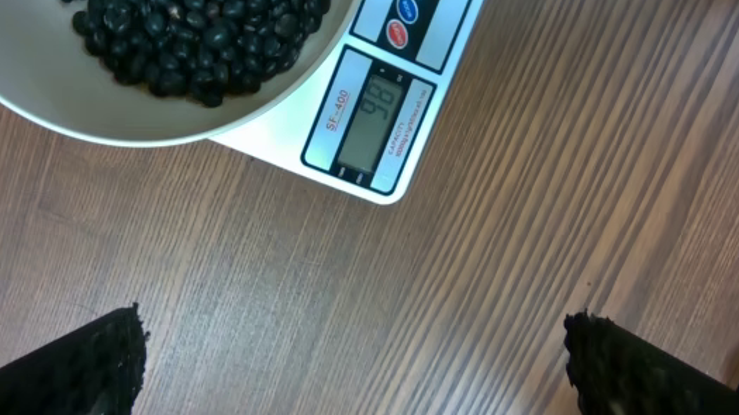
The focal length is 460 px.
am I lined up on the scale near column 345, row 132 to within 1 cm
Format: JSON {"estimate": false}
